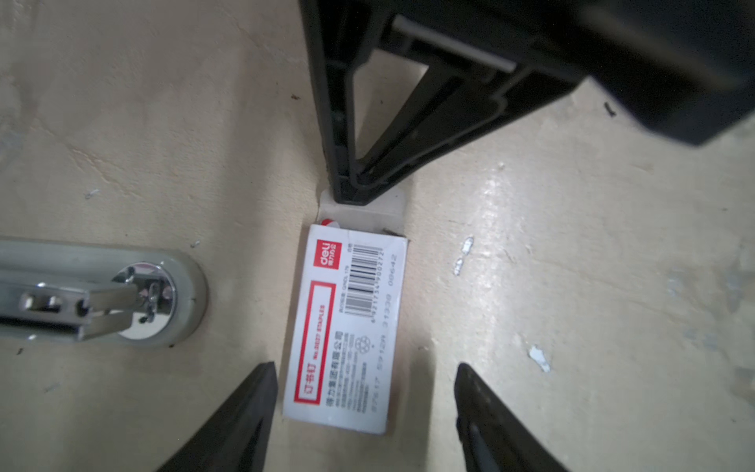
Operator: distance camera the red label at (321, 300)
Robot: approximately 10.3 cm
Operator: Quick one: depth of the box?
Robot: approximately 10.4 cm
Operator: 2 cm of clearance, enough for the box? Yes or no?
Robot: no
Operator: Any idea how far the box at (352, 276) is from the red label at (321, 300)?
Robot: approximately 1.5 cm
